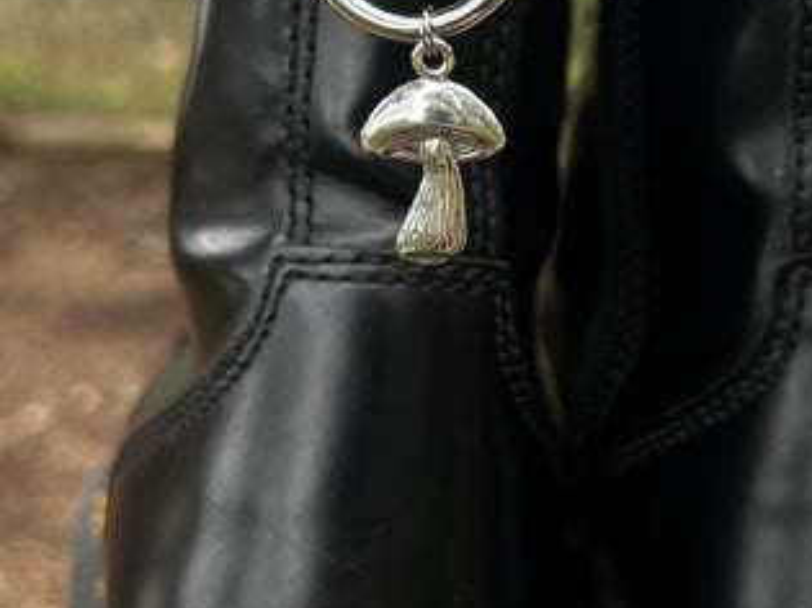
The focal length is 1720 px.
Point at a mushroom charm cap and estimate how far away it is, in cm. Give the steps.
Pixel: (431, 122)
Edges: (367, 119), (501, 124)
Apparent span = sqrt((501 - 367)**2 + (124 - 119)**2) = 134 px
Physical span ~ 1.9 cm
Distance from the camera = focal length * physical span / apparent span = 1720 * 1.9 / 134 = 24.4 cm
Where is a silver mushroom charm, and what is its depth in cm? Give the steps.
Pixel: (439, 153)
Edges: (434, 266), (436, 42)
Apparent span = sqrt((436 - 434)**2 + (266 - 42)**2) = 224 px
Physical span ~ 3.3 cm
Distance from the camera = focal length * physical span / apparent span = 1720 * 3.3 / 224 = 25.3 cm
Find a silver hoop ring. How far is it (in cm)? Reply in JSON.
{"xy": [434, 19], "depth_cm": 25.3}
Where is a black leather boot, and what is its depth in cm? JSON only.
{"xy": [341, 410], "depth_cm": 26.1}
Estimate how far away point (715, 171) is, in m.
0.300
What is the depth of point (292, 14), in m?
0.267
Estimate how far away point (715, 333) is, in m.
0.298
